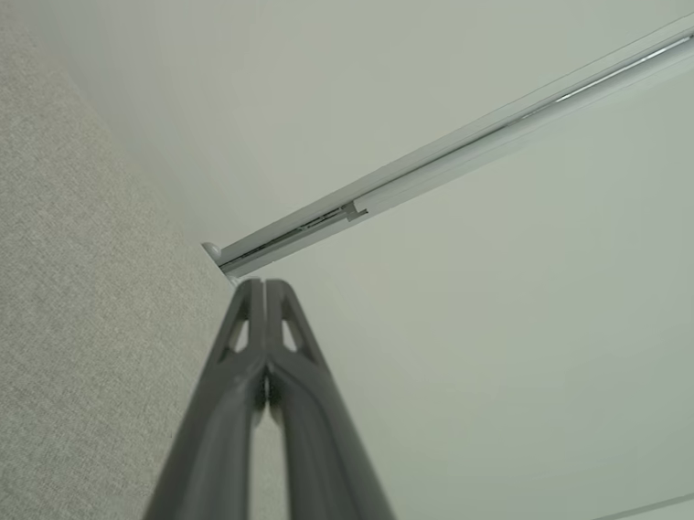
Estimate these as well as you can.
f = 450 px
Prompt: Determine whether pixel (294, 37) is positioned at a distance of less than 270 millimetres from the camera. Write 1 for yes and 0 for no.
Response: 0

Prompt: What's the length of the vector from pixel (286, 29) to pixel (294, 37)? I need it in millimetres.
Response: Close to 15 millimetres.

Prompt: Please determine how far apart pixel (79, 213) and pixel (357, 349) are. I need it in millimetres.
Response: Just about 697 millimetres.

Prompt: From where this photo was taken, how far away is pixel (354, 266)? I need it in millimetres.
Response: Pixel (354, 266) sits about 810 millimetres away.

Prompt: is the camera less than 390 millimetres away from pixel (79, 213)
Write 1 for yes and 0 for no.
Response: 1

